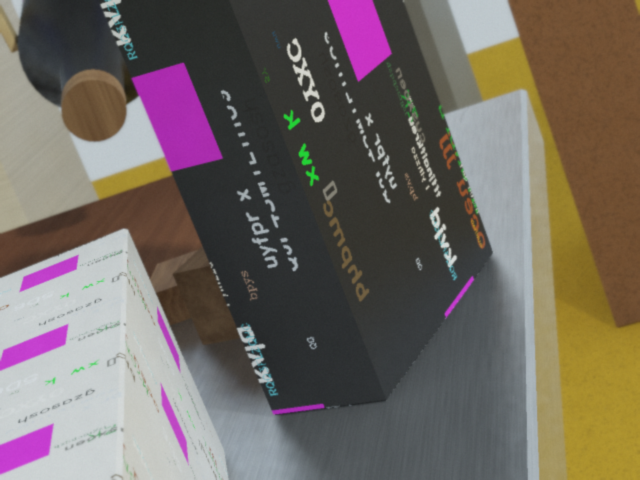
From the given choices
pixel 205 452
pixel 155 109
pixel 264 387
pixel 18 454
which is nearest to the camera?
pixel 18 454

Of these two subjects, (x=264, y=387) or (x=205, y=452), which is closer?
(x=205, y=452)

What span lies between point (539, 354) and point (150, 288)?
10.9cm

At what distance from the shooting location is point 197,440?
33.5 centimetres

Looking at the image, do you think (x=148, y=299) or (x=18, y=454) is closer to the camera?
(x=18, y=454)

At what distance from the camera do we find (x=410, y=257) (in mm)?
406

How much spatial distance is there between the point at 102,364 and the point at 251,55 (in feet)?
0.363

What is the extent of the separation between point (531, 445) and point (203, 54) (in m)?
0.127

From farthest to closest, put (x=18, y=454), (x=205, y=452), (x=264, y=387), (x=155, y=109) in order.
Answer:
(x=264, y=387) > (x=155, y=109) > (x=205, y=452) > (x=18, y=454)

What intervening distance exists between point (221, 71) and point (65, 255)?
6.2 cm

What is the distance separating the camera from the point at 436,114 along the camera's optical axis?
438 millimetres

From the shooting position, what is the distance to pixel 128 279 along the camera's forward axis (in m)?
0.327

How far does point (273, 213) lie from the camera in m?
0.369

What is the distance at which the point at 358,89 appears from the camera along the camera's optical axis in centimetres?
39.7

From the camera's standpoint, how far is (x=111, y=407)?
0.246 m

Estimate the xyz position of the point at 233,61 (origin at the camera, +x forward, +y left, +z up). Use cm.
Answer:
(35.5, 2.2, 4.5)

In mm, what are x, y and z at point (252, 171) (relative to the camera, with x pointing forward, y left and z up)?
(367, 18, 18)

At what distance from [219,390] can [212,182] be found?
8.6 cm

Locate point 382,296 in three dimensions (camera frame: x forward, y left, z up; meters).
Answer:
(0.388, -0.017, -0.016)

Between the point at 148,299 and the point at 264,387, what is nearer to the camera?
the point at 148,299

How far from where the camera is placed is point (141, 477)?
23.5cm

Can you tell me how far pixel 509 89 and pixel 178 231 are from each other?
3632 mm

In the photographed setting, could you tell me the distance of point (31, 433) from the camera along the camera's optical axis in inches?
9.80
